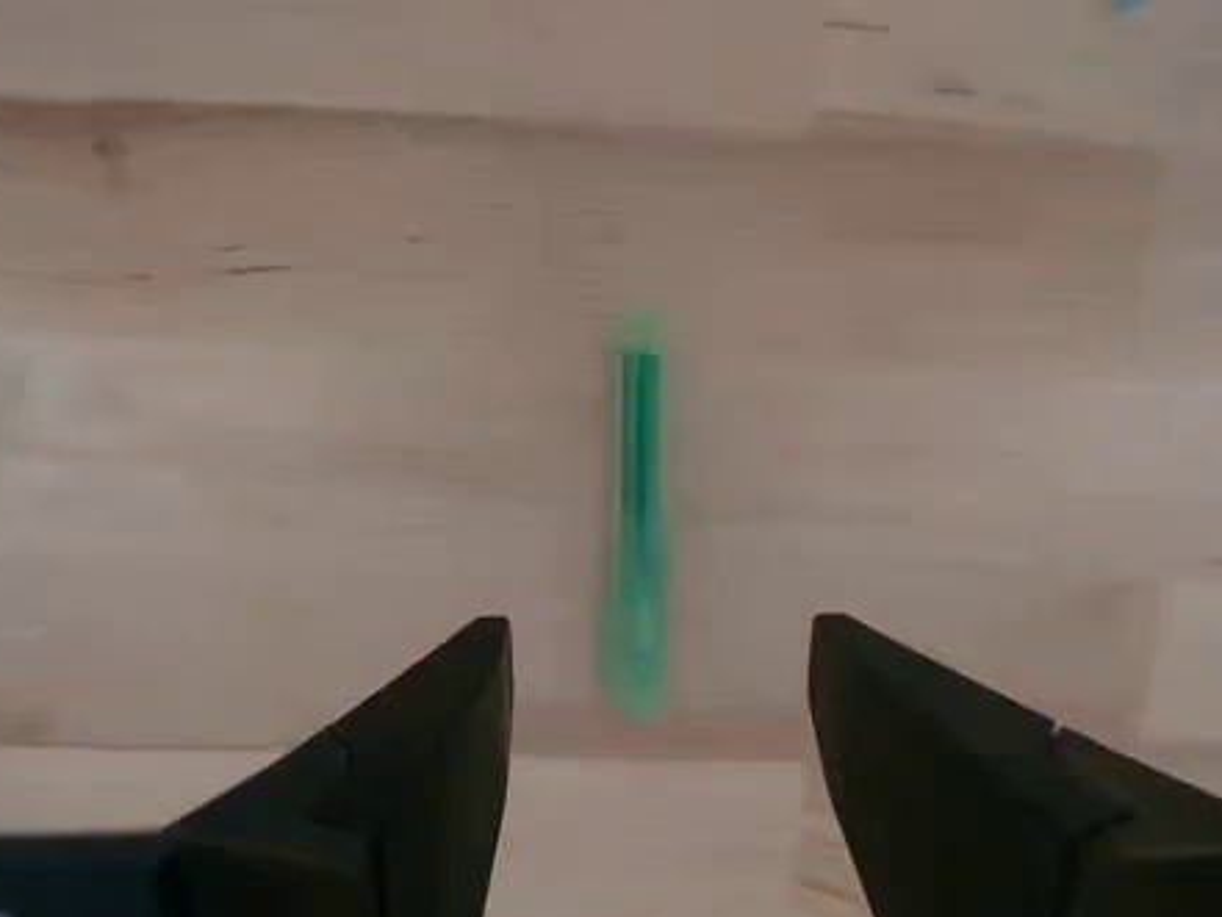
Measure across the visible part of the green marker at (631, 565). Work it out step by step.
Real size ≈ 9.1 cm
Endpoints: (631, 317), (631, 716)
Size in pixels = 716 - 317 = 399 px
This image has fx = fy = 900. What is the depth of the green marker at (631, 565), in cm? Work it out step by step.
Depth = focal length × real size / size in pixels = 900 × 9.1 / 399 = 20.5 cm
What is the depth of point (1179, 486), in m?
0.203
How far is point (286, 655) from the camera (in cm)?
20.1
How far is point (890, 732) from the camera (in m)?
0.084
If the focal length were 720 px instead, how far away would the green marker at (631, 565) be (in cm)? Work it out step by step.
Depth = focal length × real size / size in pixels = 720 × 9.1 / 399 = 16.4 cm
